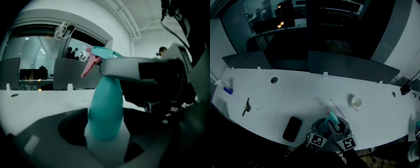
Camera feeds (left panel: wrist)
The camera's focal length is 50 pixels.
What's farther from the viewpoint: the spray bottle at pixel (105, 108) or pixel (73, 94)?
pixel (73, 94)
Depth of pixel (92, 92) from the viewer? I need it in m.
0.386
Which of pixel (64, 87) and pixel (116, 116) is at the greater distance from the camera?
pixel (64, 87)
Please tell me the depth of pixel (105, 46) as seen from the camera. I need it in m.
0.957
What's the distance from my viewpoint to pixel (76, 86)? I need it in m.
0.381
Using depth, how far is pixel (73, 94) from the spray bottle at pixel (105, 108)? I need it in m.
0.309
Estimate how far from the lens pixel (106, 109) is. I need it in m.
0.065
